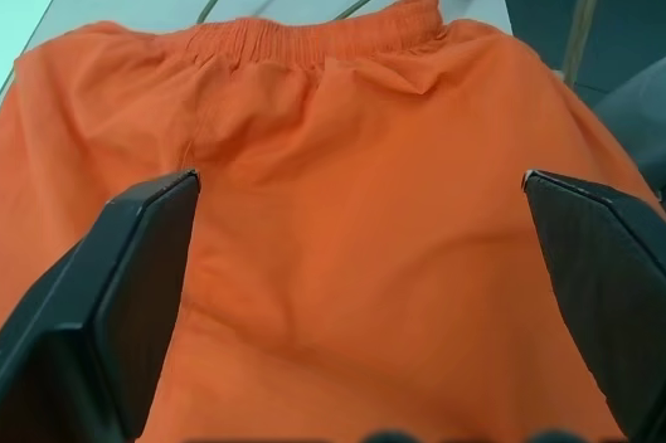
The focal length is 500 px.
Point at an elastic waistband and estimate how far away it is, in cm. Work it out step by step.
Location: (409, 23)
Opposite edges: (193, 55), (441, 19)
Size in pixels = √((441 − 193)² + (55 − 19)²) = 251 px
True size ≈ 13.8 cm
Depth = focal length × true size ÷ size in pixels = 500 × 13.8 ÷ 251 = 27.5 cm
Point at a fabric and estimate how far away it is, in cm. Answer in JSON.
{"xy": [368, 286], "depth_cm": 20.8}
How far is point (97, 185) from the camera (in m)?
0.254
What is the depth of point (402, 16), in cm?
27.0
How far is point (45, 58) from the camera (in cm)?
29.8
